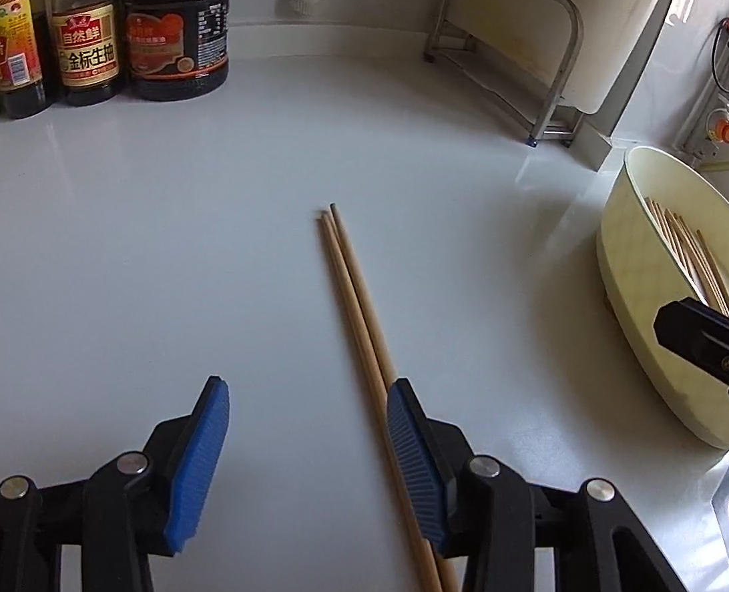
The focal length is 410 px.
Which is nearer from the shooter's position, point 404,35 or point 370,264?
point 370,264

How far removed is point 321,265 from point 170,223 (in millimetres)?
97

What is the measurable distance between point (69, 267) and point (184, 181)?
9.9cm

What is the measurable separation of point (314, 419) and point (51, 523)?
13.1 centimetres

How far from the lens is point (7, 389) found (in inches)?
5.56

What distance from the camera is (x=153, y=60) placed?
10.94 inches

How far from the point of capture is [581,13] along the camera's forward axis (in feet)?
0.944

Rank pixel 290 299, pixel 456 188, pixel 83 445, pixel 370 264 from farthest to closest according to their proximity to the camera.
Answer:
pixel 456 188 → pixel 370 264 → pixel 290 299 → pixel 83 445

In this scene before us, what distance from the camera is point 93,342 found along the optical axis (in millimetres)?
171

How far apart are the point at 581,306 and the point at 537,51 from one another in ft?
0.907

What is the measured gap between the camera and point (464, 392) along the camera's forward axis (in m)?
0.206

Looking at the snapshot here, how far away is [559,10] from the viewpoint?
11.87 inches

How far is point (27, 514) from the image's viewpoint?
0.049 meters

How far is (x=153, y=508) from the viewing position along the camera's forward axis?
0.065m

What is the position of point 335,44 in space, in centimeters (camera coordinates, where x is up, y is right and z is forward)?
(30.9, -2.7, 43.5)

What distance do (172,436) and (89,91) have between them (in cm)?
36.2

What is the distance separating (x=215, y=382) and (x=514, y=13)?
18.42 inches

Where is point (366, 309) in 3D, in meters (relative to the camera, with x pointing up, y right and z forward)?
(-0.007, 0.001, 0.219)

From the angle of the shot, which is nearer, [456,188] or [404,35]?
[456,188]

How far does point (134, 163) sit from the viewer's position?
254mm

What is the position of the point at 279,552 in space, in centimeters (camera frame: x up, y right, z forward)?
(-10.5, -3.1, 14.0)

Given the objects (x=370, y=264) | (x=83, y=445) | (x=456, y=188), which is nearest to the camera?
(x=83, y=445)

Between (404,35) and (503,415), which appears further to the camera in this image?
(404,35)
